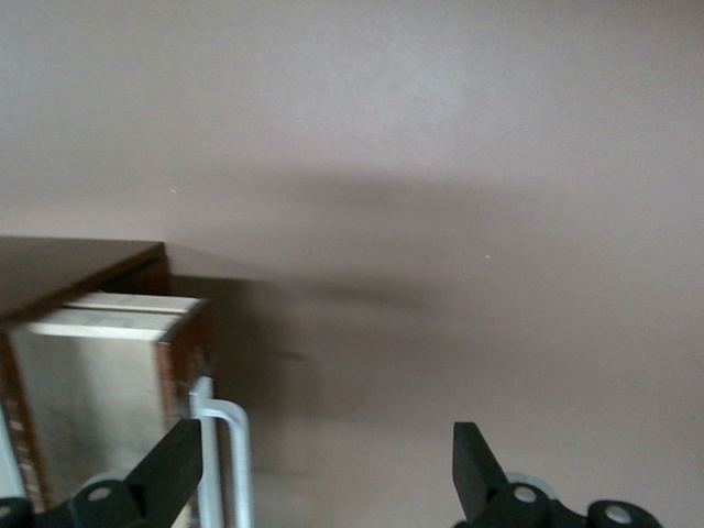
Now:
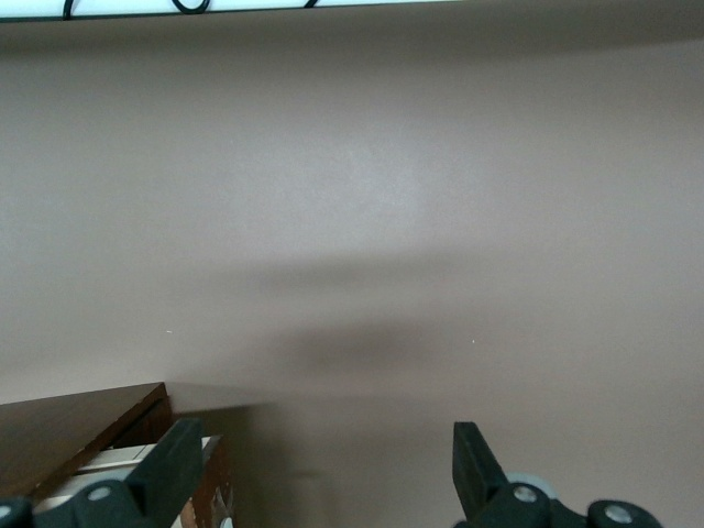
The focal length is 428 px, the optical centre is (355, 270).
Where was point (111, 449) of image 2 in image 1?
[100, 292]
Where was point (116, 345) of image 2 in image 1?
[117, 196]
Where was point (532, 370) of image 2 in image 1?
[543, 295]
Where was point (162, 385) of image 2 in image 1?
[161, 245]
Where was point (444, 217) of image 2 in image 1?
[488, 110]
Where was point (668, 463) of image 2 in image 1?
[654, 409]
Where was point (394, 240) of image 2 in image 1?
[426, 128]
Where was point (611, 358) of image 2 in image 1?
[629, 298]
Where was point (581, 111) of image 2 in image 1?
out of view
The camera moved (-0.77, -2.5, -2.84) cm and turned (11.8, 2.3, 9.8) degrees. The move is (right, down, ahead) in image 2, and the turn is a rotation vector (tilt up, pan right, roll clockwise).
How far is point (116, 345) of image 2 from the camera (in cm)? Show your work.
Match in image 1: (117, 196)
Lens distortion: small
Without the rotation = (117, 196) rotated by (-11.8, -2.3, -9.8) degrees = (93, 328)
Shift in x = 93 - 116 = -23 px
Pixels from centre = 93 - 355 = -262 px
Depth = (focal length * move right - pixels from centre * move ahead) / shift = (428 * (-0.77) - (-262) * (-2.84)) / (-23) = (-329.56 - 744.08) / (-23) = -1073.64 / (-23) = 46.7 cm
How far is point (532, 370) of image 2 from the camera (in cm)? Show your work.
Match in image 1: (543, 295)
Lens distortion: small
Without the rotation = (543, 295) rotated by (-11.8, -2.3, -9.8) degrees = (536, 352)
Shift in y = 352 - 370 = -18 px
Pixels from centre = 352 - 270 = 82 px
Depth = (focal length * move down - pixels from centre * move ahead) / shift = (428 * (-2.5) - 82 * (-2.84)) / (-18) = (-1070 - (-232.88)) / (-18) = -837.12 / (-18) = 46.5 cm
